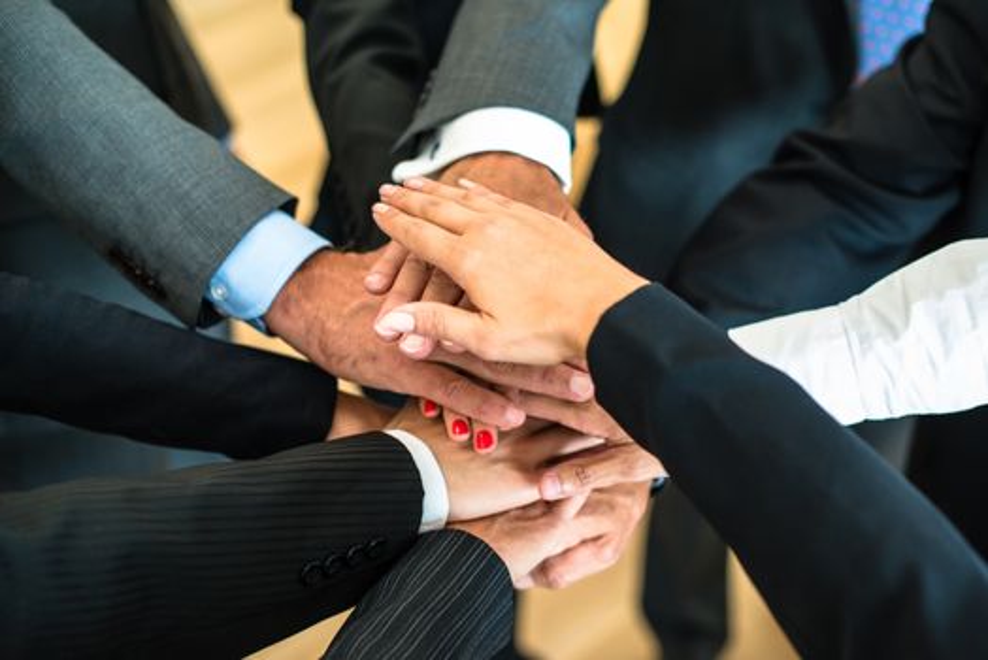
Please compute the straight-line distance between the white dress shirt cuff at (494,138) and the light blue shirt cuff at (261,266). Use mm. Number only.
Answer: 146
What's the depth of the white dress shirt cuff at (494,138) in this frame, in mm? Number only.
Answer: 986
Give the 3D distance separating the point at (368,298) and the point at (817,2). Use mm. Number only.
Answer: 372
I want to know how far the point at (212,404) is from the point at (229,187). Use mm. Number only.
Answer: 121
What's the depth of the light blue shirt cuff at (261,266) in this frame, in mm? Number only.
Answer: 946
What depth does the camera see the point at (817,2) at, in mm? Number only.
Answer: 1123
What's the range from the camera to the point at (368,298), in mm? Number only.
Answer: 939
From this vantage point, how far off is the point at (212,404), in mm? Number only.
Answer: 903
